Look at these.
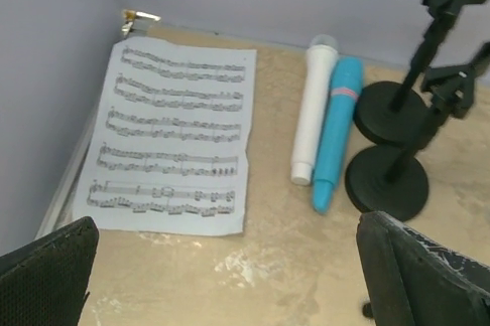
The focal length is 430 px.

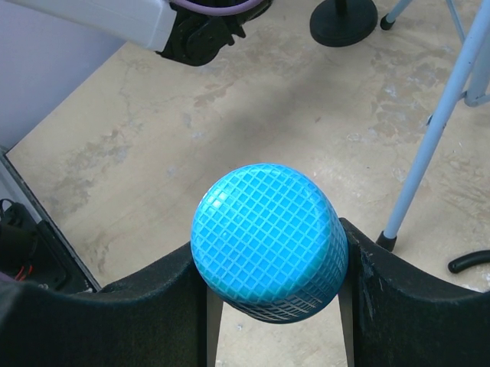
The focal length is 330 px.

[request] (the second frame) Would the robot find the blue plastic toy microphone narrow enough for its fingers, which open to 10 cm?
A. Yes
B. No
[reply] A. Yes
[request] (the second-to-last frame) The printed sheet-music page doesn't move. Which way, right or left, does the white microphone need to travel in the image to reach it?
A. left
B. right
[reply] A. left
